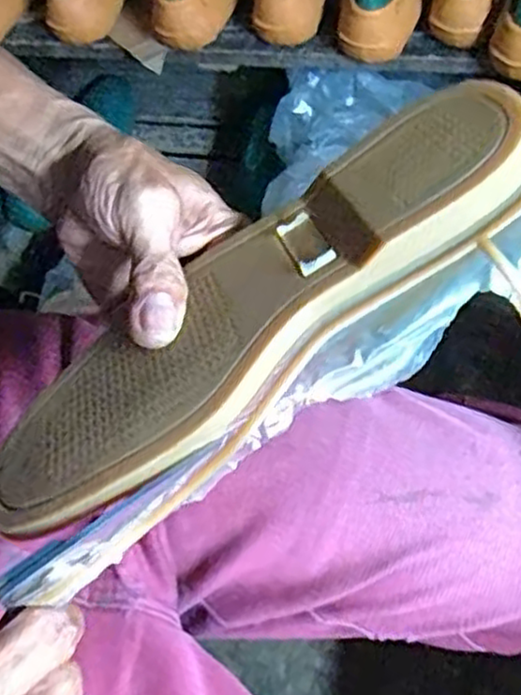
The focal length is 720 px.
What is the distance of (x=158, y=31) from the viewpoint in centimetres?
74.6

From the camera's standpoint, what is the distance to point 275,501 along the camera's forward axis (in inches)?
15.50

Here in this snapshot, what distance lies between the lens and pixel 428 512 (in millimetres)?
378

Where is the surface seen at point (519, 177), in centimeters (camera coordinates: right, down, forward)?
(10.2, -6.8, 26.9)

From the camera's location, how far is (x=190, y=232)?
1.114ft

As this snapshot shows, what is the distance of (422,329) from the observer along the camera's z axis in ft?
0.894

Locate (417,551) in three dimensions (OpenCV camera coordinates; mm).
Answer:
(81, 101, 378)

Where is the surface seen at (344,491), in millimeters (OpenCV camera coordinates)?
(45, 72, 386)

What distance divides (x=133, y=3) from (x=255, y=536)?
2.389 feet

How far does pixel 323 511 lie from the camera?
0.387 m

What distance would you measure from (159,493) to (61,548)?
0.038m

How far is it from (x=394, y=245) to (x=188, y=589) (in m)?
0.247

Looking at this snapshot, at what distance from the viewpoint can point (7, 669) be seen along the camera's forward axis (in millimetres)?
247

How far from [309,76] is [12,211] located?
452 mm

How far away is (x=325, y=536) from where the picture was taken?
390 mm

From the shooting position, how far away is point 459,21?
675mm

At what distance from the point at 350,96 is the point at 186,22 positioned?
20.1 centimetres
